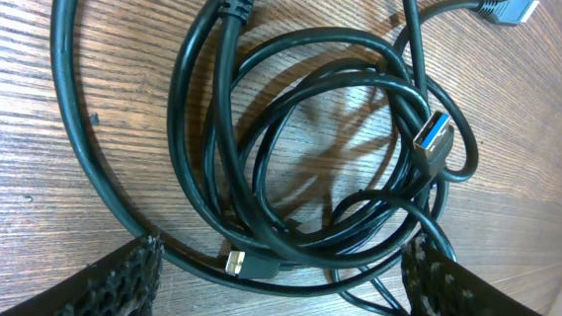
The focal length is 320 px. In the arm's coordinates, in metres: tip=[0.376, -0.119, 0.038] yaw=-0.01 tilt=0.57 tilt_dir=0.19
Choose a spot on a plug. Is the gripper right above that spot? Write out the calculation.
Plug: at (507, 8)
Where the gripper would land: (255, 221)
Offset right in the picture: about 0.180 m
Offset up in the picture: about 0.075 m
Picture right, in the arm's axes = (cos(yaw), sin(yaw)) = (cos(-0.01), sin(-0.01)) = (1.000, -0.010)
Picture up, in the arm's axes = (-sin(yaw), cos(yaw)) = (0.010, 1.000)
Move = offset right * picture right + offset up * picture up = 0.180 * (1.000, -0.010) + 0.075 * (0.010, 1.000) = (0.181, 0.073) m
Goal = tip + move = (0.376, -0.119) + (0.181, 0.073) = (0.557, -0.046) m
Distance to move = sqrt(0.181^2 + 0.073^2) = 0.195 m
Lined up (within 0.02 m)? 0.195 >= 0.02, so no
